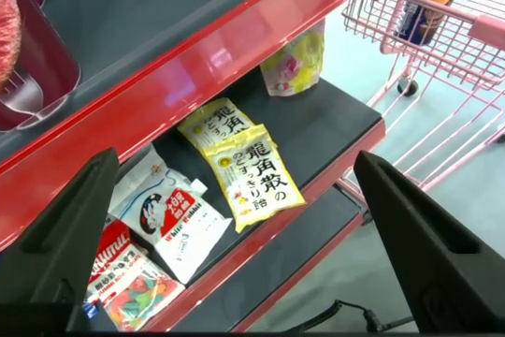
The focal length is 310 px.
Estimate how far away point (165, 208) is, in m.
0.556
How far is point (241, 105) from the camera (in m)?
0.690
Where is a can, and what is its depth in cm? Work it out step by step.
Pixel: (420, 21)
Edge pixels: (402, 17), (435, 31)
Size in the image = sqrt((435 - 402)**2 + (31 - 17)**2) = 36 px
Real size ~ 6.4 cm
Distance from the camera = focal length * real size / size in the image = 310 * 6.4 / 36 = 55.1 cm
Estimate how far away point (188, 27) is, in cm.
19.2
